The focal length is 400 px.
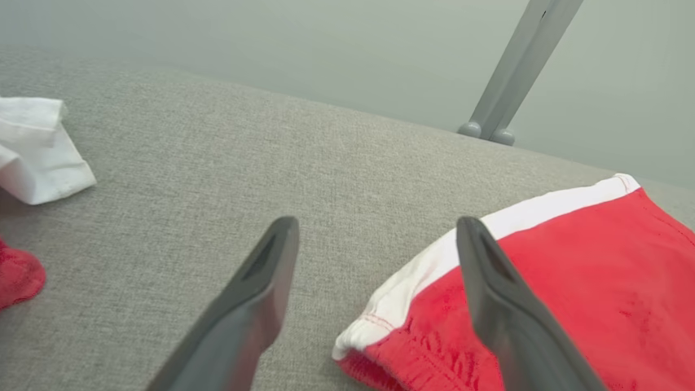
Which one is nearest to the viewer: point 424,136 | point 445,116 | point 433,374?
point 433,374

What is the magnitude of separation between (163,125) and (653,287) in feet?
1.044

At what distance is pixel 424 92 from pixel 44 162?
1.816ft

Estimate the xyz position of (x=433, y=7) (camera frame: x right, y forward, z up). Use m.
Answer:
(0.122, 0.559, 0.264)

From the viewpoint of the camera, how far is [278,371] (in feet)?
0.527

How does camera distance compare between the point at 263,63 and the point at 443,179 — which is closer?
the point at 443,179

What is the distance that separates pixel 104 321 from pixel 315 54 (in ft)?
1.703

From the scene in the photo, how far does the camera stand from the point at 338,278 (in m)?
0.201

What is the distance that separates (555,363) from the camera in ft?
0.208

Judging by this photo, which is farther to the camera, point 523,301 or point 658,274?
point 658,274

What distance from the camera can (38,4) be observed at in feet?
1.830

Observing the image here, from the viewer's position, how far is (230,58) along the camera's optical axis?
0.609 m

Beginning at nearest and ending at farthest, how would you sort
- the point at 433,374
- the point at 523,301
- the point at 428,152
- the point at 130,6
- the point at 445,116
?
the point at 523,301 < the point at 433,374 < the point at 428,152 < the point at 130,6 < the point at 445,116

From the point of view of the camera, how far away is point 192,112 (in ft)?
0.932

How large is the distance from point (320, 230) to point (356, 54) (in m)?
0.448

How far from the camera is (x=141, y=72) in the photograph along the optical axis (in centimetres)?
31.3

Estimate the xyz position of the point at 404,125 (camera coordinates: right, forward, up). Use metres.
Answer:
(0.053, 0.366, 0.064)

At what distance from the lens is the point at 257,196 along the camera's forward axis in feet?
0.756

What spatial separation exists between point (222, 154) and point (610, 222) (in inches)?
10.69

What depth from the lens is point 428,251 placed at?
7.91 inches

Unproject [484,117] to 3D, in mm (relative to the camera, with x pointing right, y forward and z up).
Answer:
(235, 677, 134)

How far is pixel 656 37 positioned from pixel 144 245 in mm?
739

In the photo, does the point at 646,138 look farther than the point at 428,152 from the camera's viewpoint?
Yes
